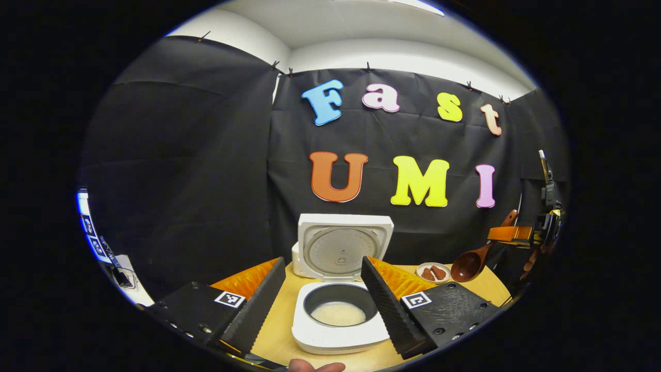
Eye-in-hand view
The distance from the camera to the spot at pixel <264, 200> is 35 inches.
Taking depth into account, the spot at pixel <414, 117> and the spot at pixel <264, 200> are 41 inches apart.
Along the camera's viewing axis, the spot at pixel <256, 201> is 33 inches out.
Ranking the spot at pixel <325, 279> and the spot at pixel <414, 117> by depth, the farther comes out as the spot at pixel <414, 117>.
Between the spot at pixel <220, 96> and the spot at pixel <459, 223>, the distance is 58 inches.
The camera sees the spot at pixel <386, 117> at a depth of 32 inches.
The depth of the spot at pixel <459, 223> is 28 inches.
